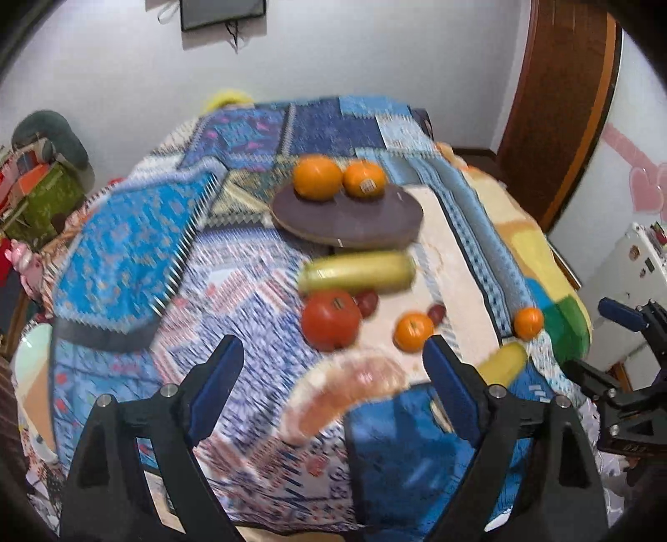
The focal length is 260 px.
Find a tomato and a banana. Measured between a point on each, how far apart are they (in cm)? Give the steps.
Tomato: at (329, 317), depth ≈ 19.2 cm
Banana: at (387, 269), depth ≈ 23.5 cm
Offset in the image plane ≈ 6.4 cm
Depth offset = 23.5 - 19.2 = 4.3 cm
Straight-line distance = sqrt(offset in the image plane^2 + depth offset^2) = sqrt(6.4^2 + 4.3^2) = 7.7 cm
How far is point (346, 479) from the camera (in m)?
0.129
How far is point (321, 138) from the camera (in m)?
0.495
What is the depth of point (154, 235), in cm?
26.6
